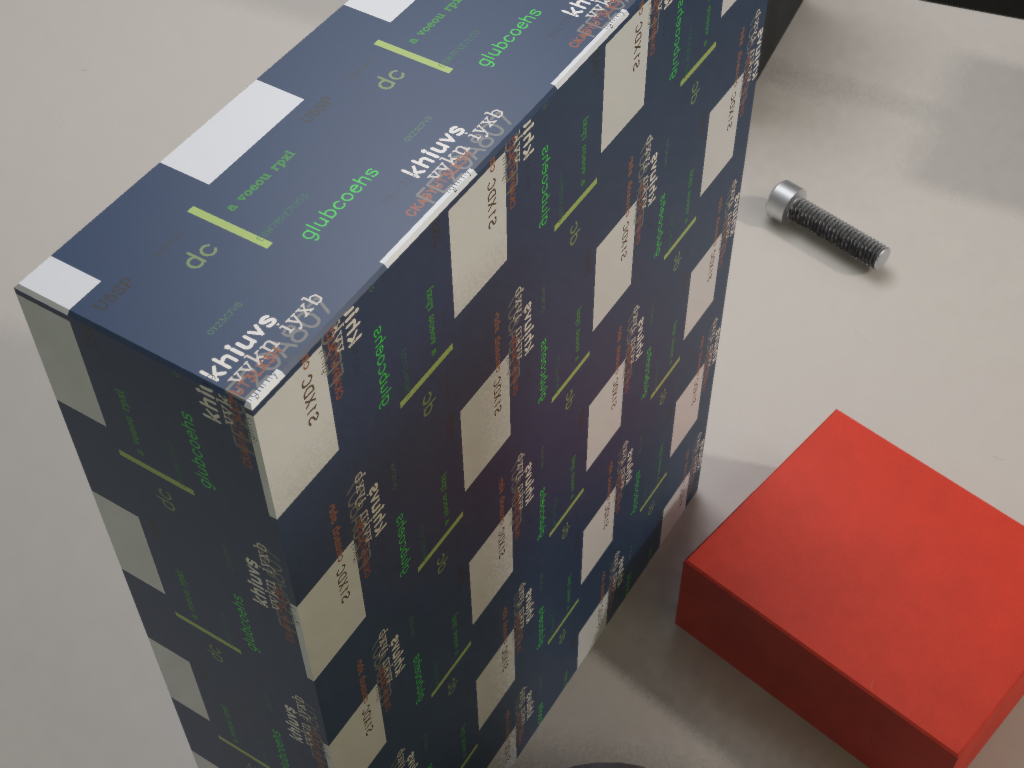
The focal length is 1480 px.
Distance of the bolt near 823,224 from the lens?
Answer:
approx. 668 mm
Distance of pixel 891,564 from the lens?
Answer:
approx. 514 mm
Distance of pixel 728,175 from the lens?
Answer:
approx. 448 mm
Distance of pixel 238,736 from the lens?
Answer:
approx. 388 mm
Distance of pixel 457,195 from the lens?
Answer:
approx. 293 mm
